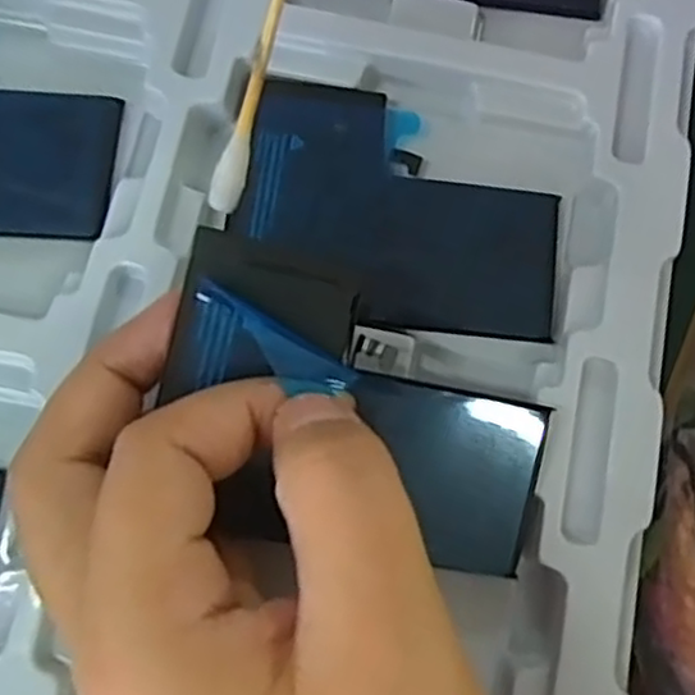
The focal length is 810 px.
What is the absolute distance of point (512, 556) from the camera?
0.199m

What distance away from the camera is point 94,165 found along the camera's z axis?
0.223 m

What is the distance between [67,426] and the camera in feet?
0.592

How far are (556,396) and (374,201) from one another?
0.232 feet

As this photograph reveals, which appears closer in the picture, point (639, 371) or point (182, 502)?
point (182, 502)

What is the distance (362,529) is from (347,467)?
0.036 ft

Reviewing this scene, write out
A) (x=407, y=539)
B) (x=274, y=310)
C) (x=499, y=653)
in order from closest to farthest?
(x=407, y=539) < (x=274, y=310) < (x=499, y=653)

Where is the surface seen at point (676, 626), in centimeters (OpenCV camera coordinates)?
(10.0, 8.3, 24.9)

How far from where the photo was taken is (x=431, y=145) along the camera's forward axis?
223mm

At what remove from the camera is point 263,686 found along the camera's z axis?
141 millimetres

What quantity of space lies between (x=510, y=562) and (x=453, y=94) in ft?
0.417

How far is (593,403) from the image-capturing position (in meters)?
0.202

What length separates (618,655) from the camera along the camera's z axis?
0.642 ft

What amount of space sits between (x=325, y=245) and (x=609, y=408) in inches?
3.33

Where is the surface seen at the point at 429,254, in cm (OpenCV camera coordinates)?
(2.2, -2.5, 21.5)

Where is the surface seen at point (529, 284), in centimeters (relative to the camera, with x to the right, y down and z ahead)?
(4.9, -1.7, 21.3)

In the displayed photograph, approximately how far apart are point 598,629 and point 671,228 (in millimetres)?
101

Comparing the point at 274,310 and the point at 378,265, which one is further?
the point at 378,265

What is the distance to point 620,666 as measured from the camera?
0.642 ft

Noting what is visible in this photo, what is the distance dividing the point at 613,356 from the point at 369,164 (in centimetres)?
8.4

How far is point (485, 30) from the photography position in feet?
0.758

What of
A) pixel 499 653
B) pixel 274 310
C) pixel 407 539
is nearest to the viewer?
pixel 407 539
